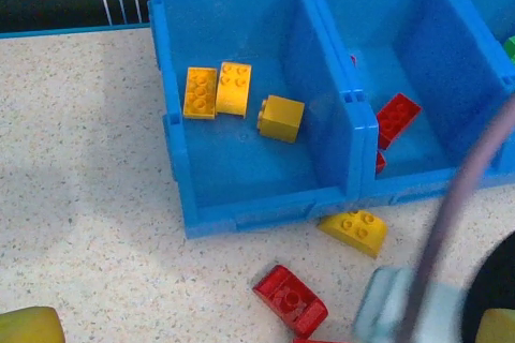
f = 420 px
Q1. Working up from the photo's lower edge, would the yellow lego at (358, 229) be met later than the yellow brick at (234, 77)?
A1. no

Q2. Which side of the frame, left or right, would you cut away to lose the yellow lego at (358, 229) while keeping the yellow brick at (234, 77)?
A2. right

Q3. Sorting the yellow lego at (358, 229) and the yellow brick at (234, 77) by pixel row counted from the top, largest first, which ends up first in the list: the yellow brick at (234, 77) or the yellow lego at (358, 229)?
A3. the yellow lego

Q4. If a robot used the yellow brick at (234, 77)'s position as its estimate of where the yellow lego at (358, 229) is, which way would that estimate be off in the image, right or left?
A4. left

